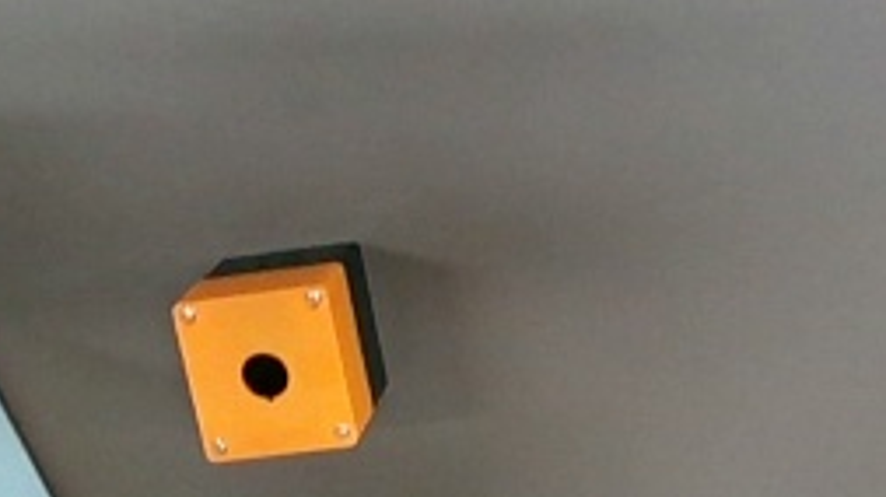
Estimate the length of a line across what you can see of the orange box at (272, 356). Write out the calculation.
Real size ~ 8.6 cm
Opposite edges: (187, 373), (376, 337)
Size in pixels = sqrt((376 - 187)**2 + (373 - 337)**2) = 192 px
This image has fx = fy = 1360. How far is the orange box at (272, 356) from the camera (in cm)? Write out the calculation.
Depth = focal length * real size / size in pixels = 1360 * 8.6 / 192 = 60.9 cm
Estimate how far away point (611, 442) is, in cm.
67.8
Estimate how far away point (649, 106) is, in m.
0.641
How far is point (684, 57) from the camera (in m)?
0.636
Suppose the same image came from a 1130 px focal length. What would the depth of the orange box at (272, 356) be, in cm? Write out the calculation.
Depth = focal length * real size / size in pixels = 1130 * 8.6 / 192 = 50.6 cm
